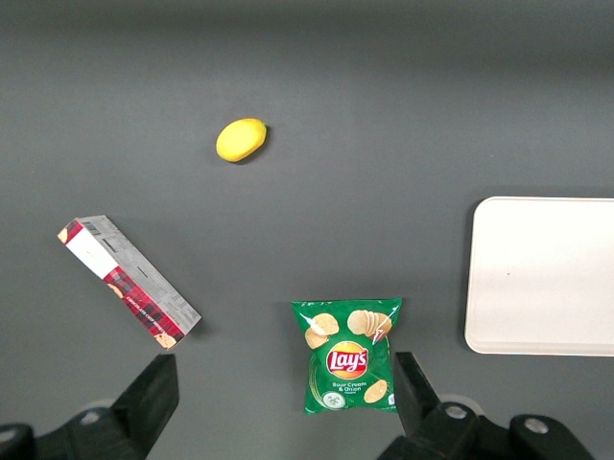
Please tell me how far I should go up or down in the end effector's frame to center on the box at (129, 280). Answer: down: 7.5 cm
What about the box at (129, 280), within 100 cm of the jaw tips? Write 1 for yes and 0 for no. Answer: 1
